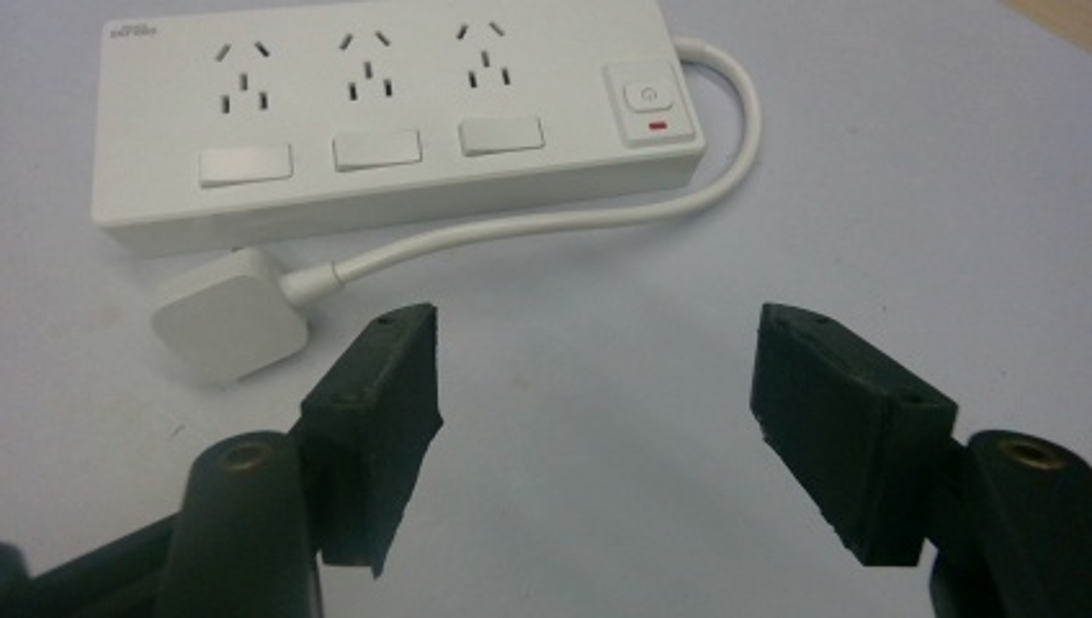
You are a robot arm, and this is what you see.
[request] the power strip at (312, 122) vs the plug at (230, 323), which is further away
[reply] The power strip
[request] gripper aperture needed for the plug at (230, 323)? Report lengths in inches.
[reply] 1.4in
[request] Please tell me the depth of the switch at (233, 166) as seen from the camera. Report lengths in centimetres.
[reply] 18.8cm
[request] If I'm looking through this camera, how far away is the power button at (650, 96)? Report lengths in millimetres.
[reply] 209mm
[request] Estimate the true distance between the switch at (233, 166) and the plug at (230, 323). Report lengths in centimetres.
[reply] 5.6cm
